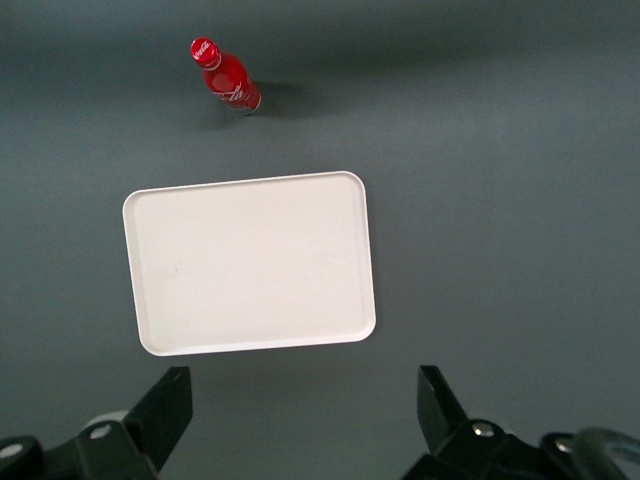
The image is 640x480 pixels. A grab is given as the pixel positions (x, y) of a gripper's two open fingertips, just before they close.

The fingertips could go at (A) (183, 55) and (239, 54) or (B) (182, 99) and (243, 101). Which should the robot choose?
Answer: A

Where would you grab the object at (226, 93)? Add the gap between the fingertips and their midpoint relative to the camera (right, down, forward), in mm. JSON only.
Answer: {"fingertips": [[198, 81], [233, 52]], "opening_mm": 52, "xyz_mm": [-125, -199, 440]}

